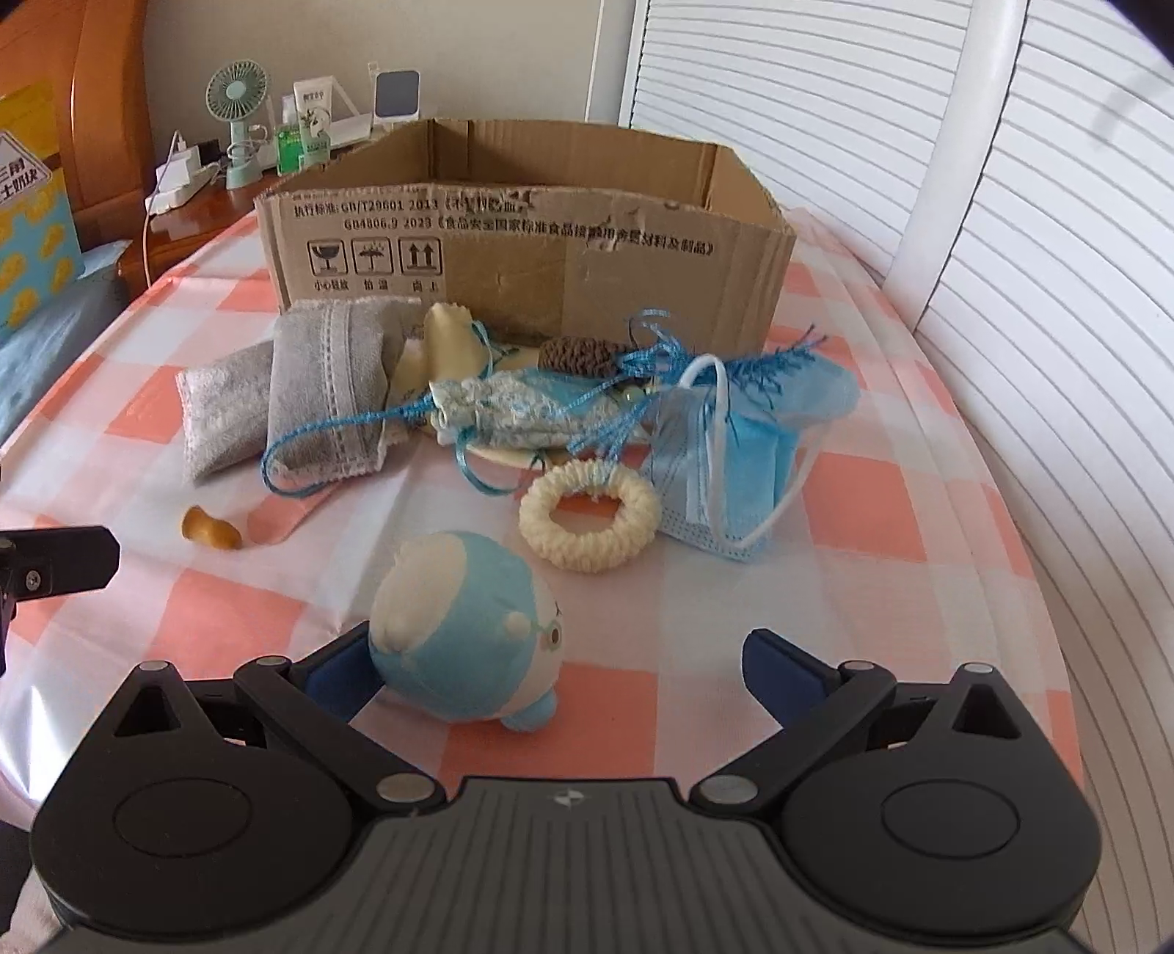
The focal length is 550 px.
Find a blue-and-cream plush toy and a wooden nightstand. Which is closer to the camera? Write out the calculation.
Blue-and-cream plush toy: at (467, 630), depth ≈ 10.3 cm
Wooden nightstand: at (189, 227), depth ≈ 51.8 cm
Compare the depths: 10.3 < 51.8
Closer to the camera: blue-and-cream plush toy
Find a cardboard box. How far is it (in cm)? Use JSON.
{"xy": [552, 230], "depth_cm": 21.2}
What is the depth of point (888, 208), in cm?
39.9
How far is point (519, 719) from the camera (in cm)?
12.9
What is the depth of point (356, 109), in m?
0.738
